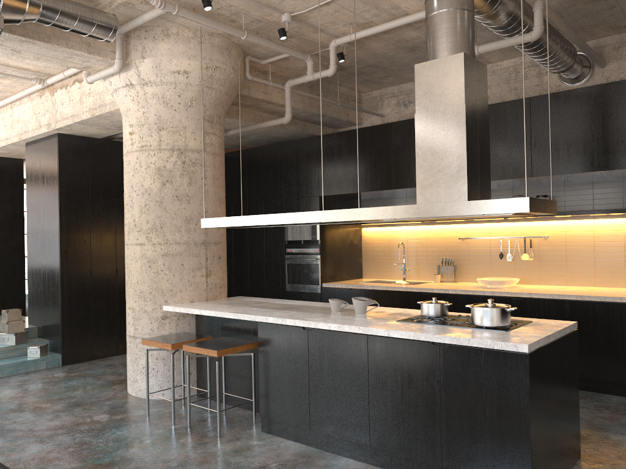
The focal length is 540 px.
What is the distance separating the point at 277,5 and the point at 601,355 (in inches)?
181

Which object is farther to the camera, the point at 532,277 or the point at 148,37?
the point at 532,277

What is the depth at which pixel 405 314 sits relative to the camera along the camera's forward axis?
4.31 metres

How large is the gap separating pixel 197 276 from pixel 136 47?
2.32 meters

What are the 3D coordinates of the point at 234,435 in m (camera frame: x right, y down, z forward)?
(-0.63, 1.62, 4.37)

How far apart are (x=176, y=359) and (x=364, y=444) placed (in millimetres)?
2410

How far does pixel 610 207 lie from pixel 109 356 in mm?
6629

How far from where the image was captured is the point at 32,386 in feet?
19.8

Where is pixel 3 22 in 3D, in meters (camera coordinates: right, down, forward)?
(-2.21, -1.51, 3.88)

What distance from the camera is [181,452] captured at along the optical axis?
4039 millimetres

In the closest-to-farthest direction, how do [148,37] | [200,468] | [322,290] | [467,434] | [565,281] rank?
[467,434] → [200,468] → [148,37] → [565,281] → [322,290]

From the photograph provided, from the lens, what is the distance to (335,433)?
12.9 feet

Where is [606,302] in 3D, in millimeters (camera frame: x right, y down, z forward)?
(2838, 660, 5249)

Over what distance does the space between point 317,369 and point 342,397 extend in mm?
280

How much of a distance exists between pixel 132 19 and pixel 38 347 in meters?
4.27

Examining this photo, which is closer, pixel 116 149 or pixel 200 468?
pixel 200 468

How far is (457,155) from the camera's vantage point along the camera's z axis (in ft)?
11.8

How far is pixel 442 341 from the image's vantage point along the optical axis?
3.37 meters

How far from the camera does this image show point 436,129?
370 centimetres

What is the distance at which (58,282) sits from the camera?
277 inches

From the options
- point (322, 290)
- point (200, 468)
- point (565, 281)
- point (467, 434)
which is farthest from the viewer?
point (322, 290)

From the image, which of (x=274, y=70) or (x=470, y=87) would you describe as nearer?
(x=470, y=87)

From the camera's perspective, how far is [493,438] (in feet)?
10.4
